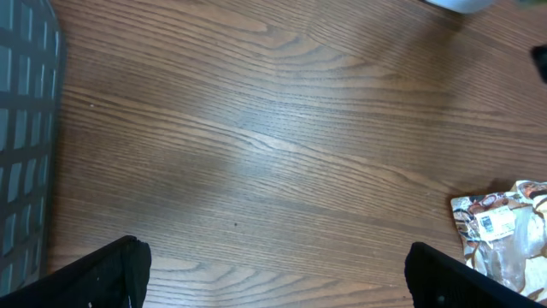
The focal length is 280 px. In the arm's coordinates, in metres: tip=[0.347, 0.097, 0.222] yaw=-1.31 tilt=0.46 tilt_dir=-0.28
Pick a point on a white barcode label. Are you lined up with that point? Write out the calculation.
White barcode label: at (494, 219)
Where the gripper would land: (224, 170)
Gap right in the picture ≈ 0.361 m
Gap up in the picture ≈ -0.070 m
Picture right, in the arm's axes = (cos(yaw), sin(yaw)) = (cos(-1.31), sin(-1.31)) = (0.258, -0.966)
Picture up, in the arm's axes = (-sin(yaw), cos(yaw)) = (0.966, 0.258)
Move = gap right × picture right + gap up × picture up = 0.361 × (0.258, -0.966) + (-0.070) × (0.966, 0.258) = (0.026, -0.367) m
New position = tip + move = (0.347, 0.097) + (0.026, -0.367) = (0.373, -0.270) m
Distance to move = √(0.026² + (-0.367)²) = 0.368 m
Lined up (within 0.02 m)? 0.368 ≥ 0.02, so no
